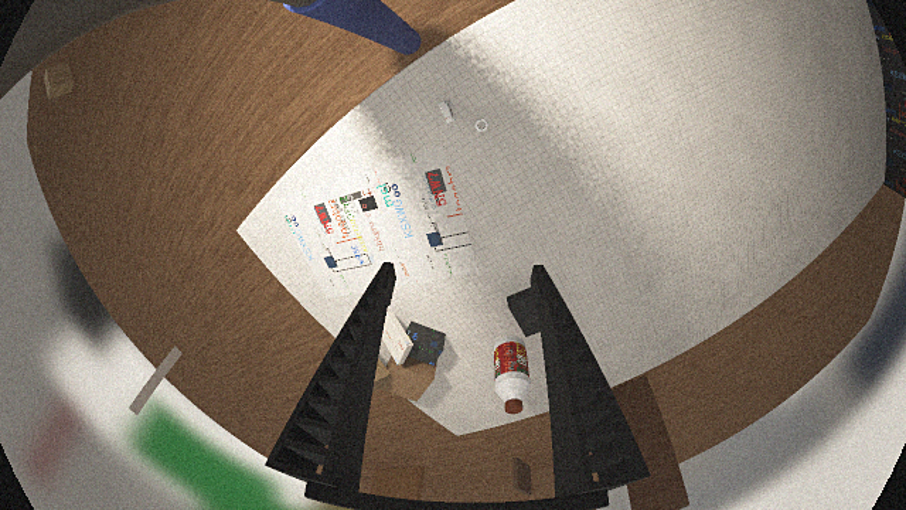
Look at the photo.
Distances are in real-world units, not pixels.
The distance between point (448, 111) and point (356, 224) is 236 millimetres.
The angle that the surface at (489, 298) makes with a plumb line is 90 deg.
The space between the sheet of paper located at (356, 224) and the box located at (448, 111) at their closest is 36 millimetres.
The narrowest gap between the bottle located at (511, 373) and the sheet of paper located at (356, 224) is 156 millimetres.
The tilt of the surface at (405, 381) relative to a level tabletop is 0 deg.
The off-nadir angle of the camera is 31 deg.
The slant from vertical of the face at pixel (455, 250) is 90 deg.
